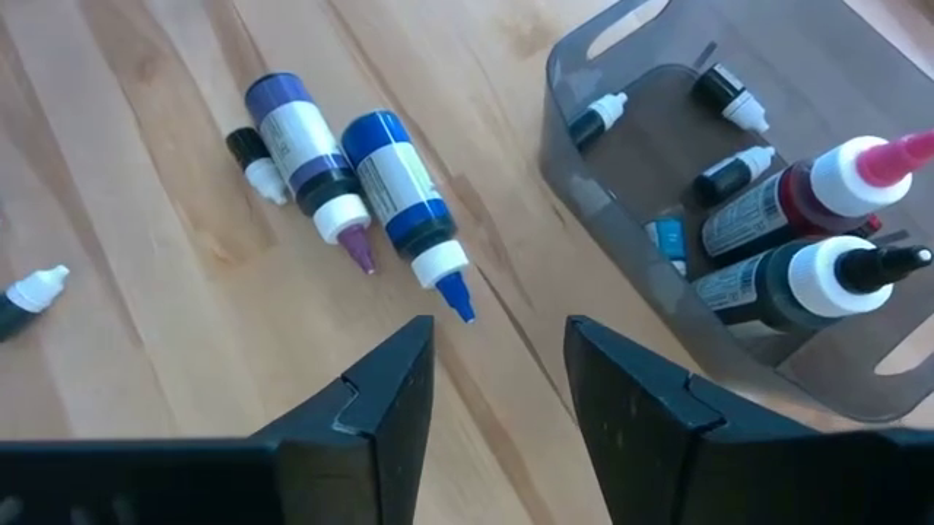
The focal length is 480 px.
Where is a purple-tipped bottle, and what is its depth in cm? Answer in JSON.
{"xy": [315, 169], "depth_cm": 24.4}
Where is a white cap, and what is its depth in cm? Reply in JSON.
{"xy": [819, 290], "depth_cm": 16.5}
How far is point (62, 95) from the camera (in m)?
0.291
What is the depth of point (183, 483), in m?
0.035
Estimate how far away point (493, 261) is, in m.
0.267
